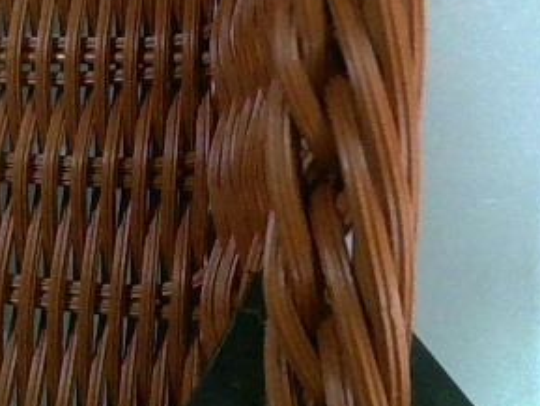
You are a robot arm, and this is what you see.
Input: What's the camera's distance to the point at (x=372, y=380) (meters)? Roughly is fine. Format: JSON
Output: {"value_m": 0.07}
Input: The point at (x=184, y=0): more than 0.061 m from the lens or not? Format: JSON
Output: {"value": true}
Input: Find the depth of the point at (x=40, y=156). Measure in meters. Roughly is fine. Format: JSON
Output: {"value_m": 0.14}
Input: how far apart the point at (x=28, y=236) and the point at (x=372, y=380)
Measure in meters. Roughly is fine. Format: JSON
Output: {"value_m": 0.09}
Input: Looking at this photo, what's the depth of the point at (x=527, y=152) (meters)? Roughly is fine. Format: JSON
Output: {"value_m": 0.15}
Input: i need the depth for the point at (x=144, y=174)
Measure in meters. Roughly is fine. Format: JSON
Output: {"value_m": 0.14}
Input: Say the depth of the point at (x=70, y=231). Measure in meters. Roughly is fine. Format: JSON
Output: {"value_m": 0.14}
